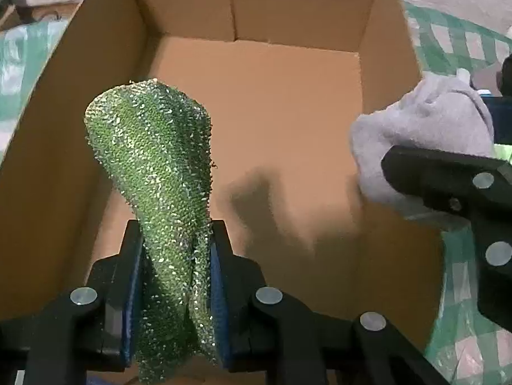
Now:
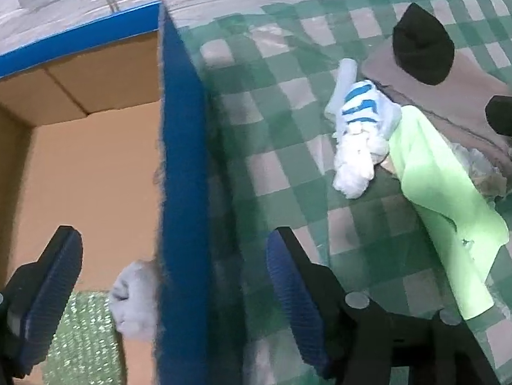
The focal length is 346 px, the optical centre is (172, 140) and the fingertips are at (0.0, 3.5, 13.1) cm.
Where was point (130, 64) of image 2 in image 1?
[316, 5]
